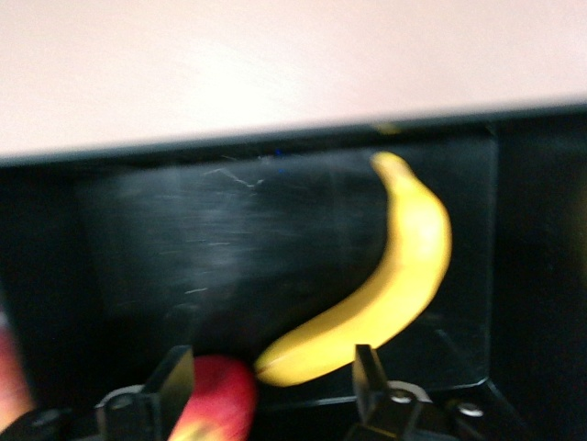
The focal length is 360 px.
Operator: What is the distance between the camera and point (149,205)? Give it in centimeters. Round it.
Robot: 25
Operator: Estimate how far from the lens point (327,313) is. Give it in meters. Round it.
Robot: 0.27
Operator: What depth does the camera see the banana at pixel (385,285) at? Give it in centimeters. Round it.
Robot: 25
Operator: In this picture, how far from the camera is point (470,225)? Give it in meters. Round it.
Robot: 0.26
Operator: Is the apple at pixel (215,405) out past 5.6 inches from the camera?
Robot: Yes
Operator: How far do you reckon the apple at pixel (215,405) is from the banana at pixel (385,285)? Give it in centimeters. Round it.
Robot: 14
